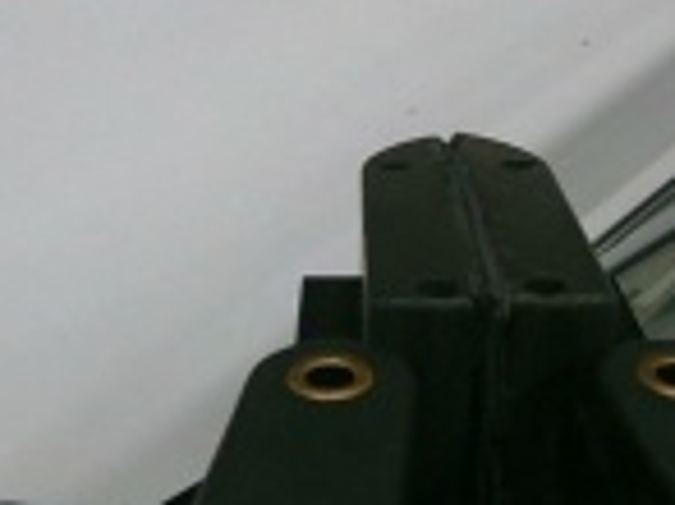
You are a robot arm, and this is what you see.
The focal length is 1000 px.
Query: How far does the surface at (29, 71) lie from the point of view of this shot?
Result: ~23.7 cm.
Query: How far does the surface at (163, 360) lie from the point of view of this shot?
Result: ~19.9 cm.
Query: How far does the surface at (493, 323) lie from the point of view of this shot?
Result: ~8.5 cm.
